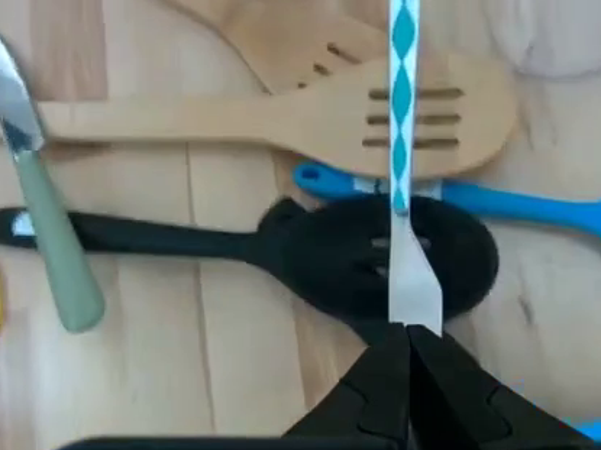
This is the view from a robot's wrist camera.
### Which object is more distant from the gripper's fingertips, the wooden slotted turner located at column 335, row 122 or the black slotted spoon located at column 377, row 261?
the wooden slotted turner

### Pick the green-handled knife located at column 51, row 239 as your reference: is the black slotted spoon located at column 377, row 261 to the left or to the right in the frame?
right

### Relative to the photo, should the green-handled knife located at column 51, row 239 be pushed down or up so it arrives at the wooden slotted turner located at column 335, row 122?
up

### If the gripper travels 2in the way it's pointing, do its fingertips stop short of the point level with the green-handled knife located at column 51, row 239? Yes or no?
yes

